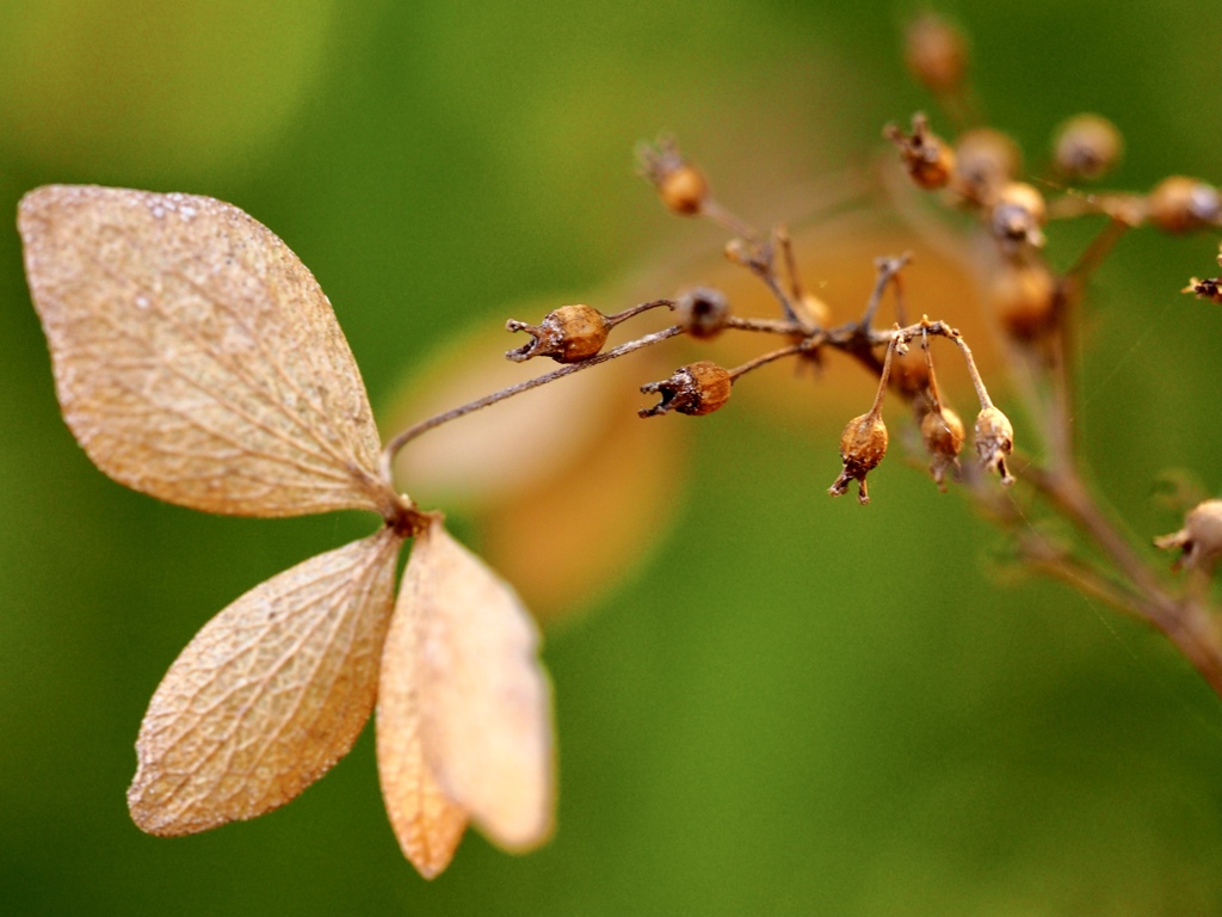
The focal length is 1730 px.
please estimate depth for the brown seed capsule @ (562,336)
Roughly is fine. Answer: About 3 inches
